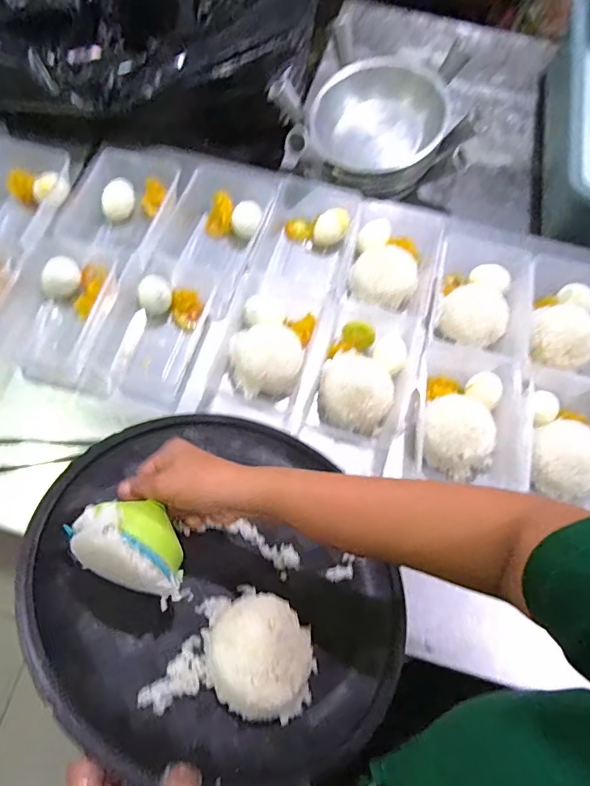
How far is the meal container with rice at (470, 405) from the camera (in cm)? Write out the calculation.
Opposite edges: (462, 346), (462, 482)
Actual size ≈ 16.1 cm
Size in pixels = 482 - 346 = 136 px
Focal length ≈ 470 px
Distance = focal length * actual size / size in pixels = 470 * 16.1 / 136 = 55.6 cm
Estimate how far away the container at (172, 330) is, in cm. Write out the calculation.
Opposite edges: (82, 387), (240, 256)
Actual size ≈ 26.2 cm
Size in pixels = sqrt((240 - 82)^2 + (387 - 256)^2) = 205 px
Distance = focal length * actual size / size in pixels = 470 * 26.2 / 205 = 60.1 cm
